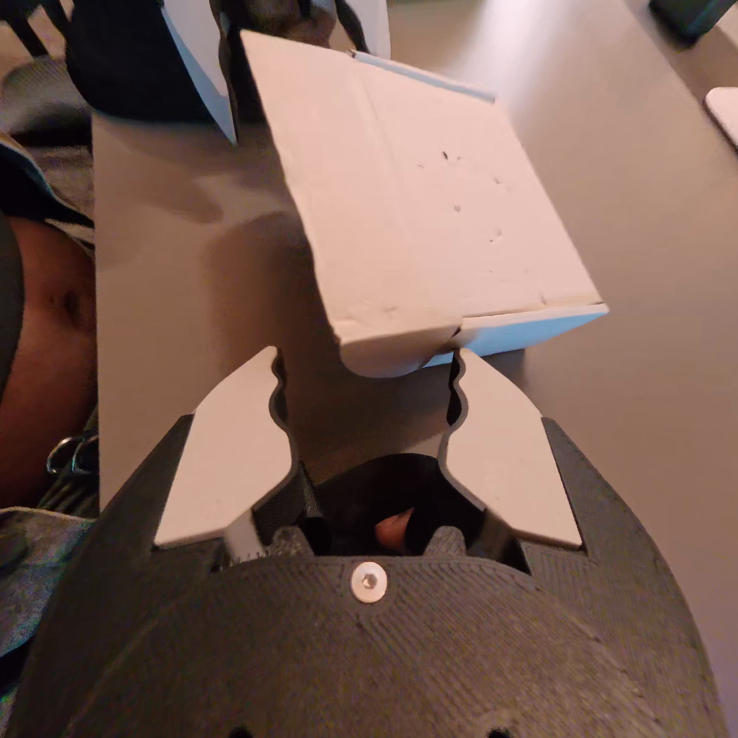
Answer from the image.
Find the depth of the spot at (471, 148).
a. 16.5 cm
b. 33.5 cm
a
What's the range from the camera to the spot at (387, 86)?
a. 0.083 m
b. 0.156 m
b
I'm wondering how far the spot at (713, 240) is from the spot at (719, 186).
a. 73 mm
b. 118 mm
a
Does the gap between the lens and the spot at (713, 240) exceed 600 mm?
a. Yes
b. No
b
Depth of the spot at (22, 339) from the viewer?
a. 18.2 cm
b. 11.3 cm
a
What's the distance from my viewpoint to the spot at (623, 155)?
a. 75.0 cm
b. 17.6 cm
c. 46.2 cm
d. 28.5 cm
d
